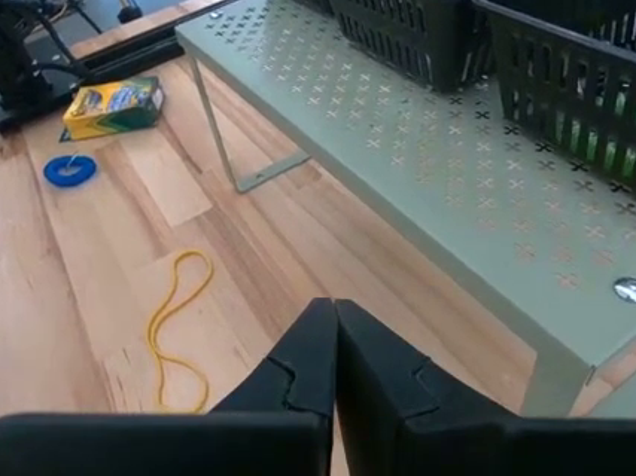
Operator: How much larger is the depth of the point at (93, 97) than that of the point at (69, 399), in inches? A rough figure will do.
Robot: 9
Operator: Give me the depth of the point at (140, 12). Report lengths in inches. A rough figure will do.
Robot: 47
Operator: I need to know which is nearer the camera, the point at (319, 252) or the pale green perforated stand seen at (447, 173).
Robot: pale green perforated stand seen at (447, 173)
